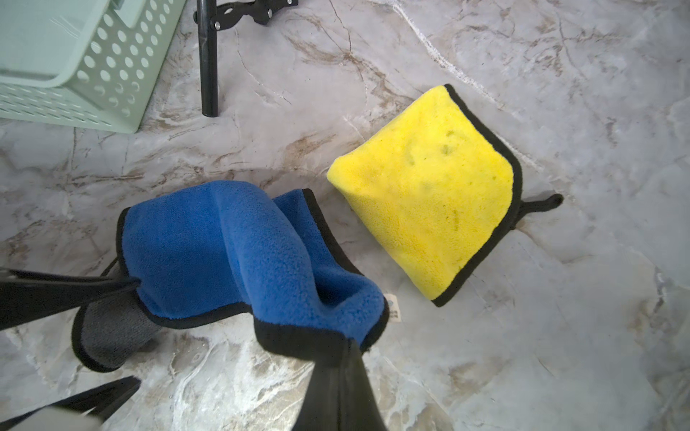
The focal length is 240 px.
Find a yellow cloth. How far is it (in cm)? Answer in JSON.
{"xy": [429, 183], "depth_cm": 23.4}
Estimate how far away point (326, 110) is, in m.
0.28
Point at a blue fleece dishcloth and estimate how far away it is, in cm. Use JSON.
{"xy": [212, 223], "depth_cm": 19.0}
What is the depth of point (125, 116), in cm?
25.2
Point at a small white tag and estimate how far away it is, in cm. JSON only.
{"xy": [396, 309], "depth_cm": 22.4}
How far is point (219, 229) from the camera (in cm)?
18.8
